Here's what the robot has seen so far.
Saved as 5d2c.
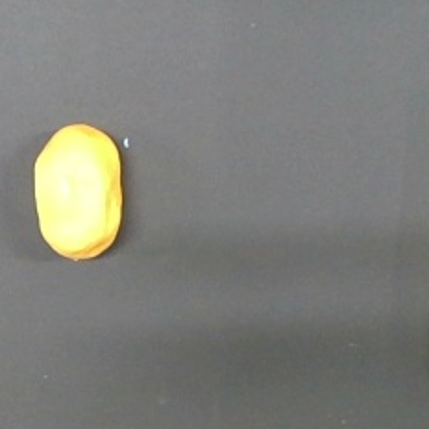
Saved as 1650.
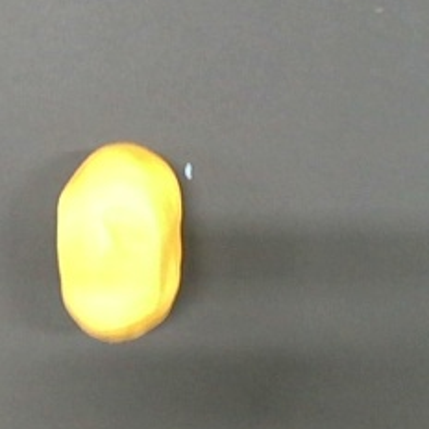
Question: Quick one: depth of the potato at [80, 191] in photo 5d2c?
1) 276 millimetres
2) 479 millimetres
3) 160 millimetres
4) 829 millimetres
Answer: 2

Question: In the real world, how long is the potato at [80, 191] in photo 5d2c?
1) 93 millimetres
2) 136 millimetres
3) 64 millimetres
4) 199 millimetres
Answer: 1

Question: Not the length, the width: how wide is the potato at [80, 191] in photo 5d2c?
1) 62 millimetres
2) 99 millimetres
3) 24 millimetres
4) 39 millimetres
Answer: 1

